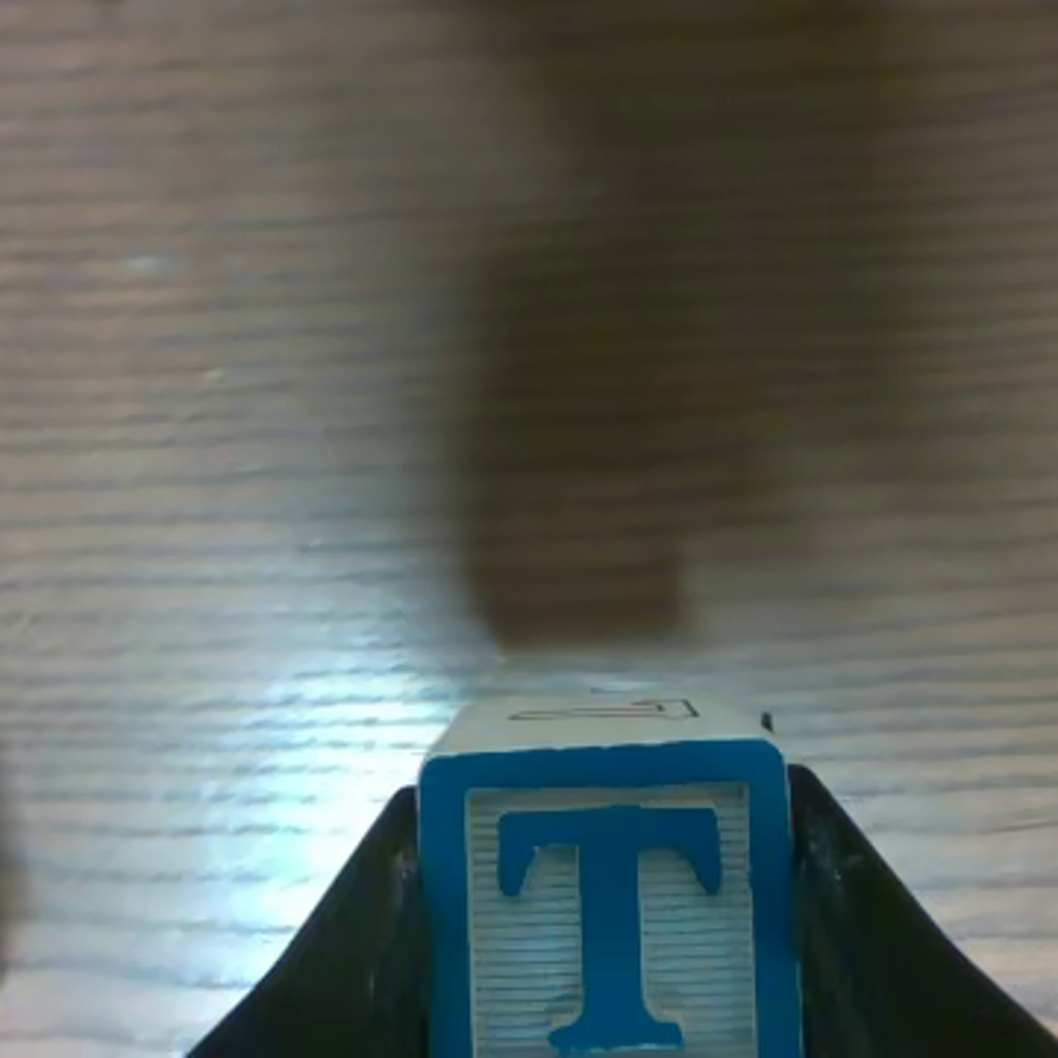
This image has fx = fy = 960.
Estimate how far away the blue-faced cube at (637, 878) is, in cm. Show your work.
Physical size ≈ 2.9 cm
Endpoints: (427, 887), (792, 873)
Size in pixels = √((792 − 427)² + (887 − 873)²) = 365 px
Distance = focal length × physical size / size in pixels = 960 × 2.9 / 365 = 7.6 cm
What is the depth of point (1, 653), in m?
0.137
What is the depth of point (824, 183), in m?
0.130
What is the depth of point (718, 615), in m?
0.137
